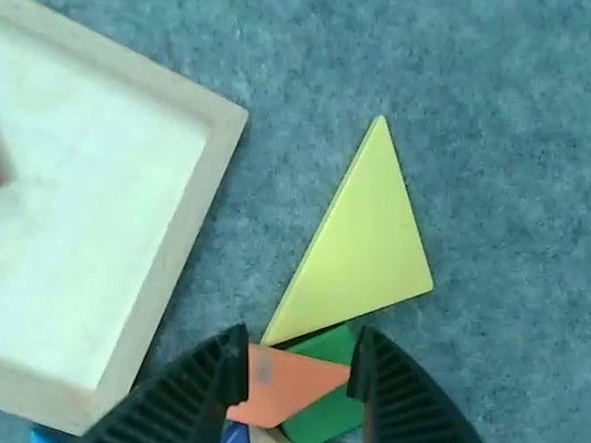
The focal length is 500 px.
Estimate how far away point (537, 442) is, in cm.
20.0
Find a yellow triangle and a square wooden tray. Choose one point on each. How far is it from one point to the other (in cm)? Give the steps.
Yellow triangle: at (363, 265), depth ≈ 18.6 cm
Square wooden tray: at (51, 268), depth ≈ 16.5 cm
Difference across the image ≈ 10.7 cm
Depth difference = 18.6 - 16.5 = 2.1 cm
Distance = √(difference across the image² + depth difference²) = √(10.7² + 2.1²) = 10.9 cm
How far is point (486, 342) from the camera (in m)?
0.20
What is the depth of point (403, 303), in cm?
19.1
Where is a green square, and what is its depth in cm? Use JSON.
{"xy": [334, 415], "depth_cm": 18.1}
